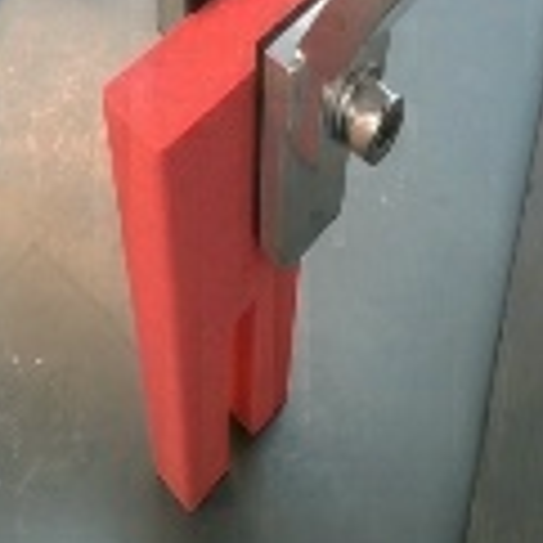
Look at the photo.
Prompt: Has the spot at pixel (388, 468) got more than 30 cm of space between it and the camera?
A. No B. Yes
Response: A

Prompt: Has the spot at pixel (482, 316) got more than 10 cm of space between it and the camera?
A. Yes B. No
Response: A

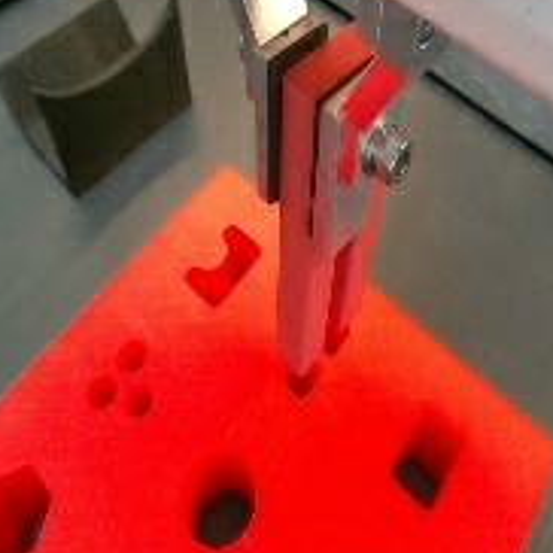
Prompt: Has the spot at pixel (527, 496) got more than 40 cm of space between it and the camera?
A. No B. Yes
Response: A

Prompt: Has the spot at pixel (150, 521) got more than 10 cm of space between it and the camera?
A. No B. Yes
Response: B

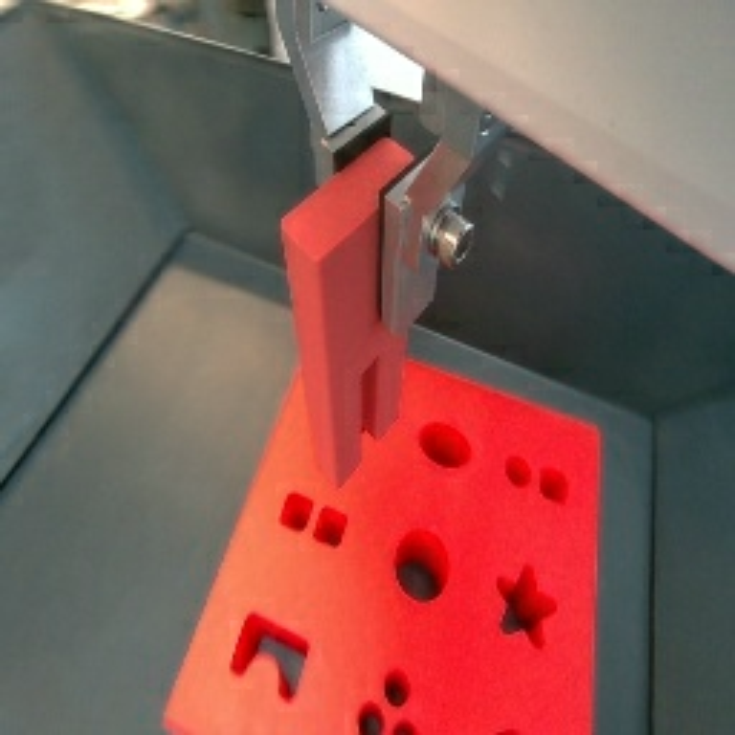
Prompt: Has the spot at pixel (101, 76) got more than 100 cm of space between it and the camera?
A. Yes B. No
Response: B

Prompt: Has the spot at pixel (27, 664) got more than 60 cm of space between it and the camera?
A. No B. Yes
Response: A

